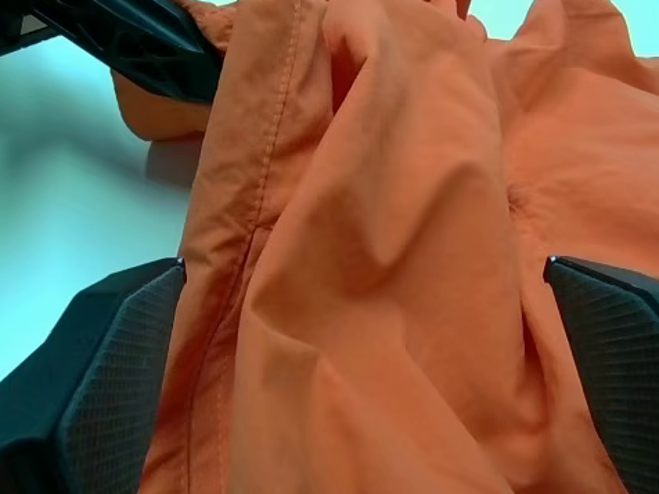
Taking 30 cm as the threshold, is point <200, 17> beyond it from the camera? Answer in JSON.
Answer:
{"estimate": false}
Order point <90, 127> and point <591, 298> by distance to the camera: which is closest? Answer in JSON.
Answer:
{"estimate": "point <591, 298>"}
Depth to point <158, 58>, please. Report lengths in cm. Answer in JSON.
Answer:
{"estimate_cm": 16.9}
